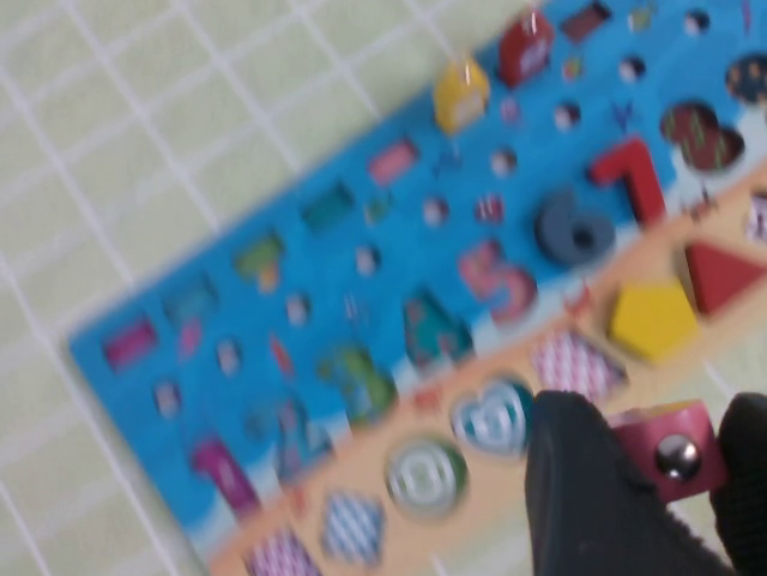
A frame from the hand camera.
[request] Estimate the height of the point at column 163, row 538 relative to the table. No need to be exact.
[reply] 0 centimetres
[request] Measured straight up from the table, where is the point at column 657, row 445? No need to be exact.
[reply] 20 centimetres
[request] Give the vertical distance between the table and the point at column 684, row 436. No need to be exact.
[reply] 20 centimetres
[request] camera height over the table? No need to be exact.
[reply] 32 centimetres
